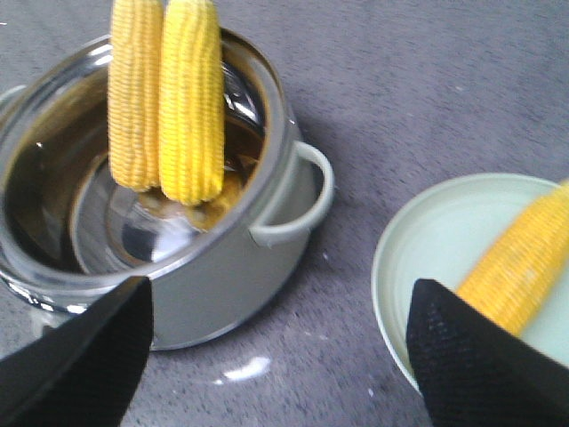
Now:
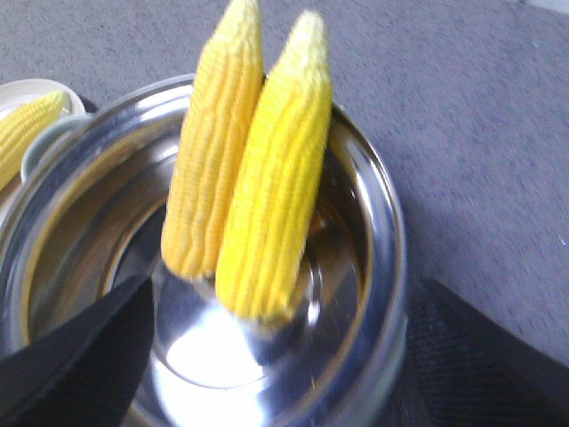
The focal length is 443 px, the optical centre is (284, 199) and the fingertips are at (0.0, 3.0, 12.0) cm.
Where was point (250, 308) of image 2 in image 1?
[191, 190]
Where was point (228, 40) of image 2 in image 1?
out of view
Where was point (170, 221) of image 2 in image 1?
[114, 141]
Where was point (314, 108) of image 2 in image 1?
[204, 22]
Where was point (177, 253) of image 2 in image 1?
[125, 166]
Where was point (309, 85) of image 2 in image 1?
[196, 5]
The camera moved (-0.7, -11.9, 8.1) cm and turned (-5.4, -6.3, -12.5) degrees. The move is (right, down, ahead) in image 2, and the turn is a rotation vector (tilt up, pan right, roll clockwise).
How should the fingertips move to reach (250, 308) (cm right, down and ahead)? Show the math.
In image 1: (191, 190)
Lens distortion: small
Without the rotation = (191, 190) rotated by (5.4, 6.3, 12.5) degrees = (249, 134)
Disparity in y = 134 - 308 = -174 px
Pixels from centre = 134 - 199 = -65 px
Depth = (focal length * move down - pixels from centre * move ahead) / disparity = (443 * (-11.9) - (-65) * 8.1) / (-174) = (-5271.7 - (-526.5)) / (-174) = -4745.2 / (-174) = 27.3 cm
Right of the camera = (x - centre x) * depth / focal length = (250 - 284) * 27.3 / 443 = -2.1 cm
Down from the camera = (y - centre y) * depth / focal length = (308 - 199) * 27.3 / 443 = 6.7 cm
From the fingertips = (right, down, depth) - fingertips = (-2.1, 6.7, 27.3) - (0.0, 3.0, 12.0) = (-2.1, 3.7, 15.3) cm
Would closing now pinch that exact spot? no
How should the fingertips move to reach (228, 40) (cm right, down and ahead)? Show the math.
In image 1: out of view, so can't triangulate
Depth ≈ 25.1 cm
Right of the camera = (x - centre x) * depth / focal length = (228 - 284) * 25.1 / 443 = -3.2 cm
Down from the camera = (y - centre y) * depth / focal length = (40 - 199) * 25.1 / 443 = -9.0 cm
From the fingertips = (right, down, depth) - fingertips = (-3.2, -9.0, 25.1) - (0.0, 3.0, 12.0) = (-3.2, -12.0, 13.1) cm
Would closing now pinch that exact spot? no
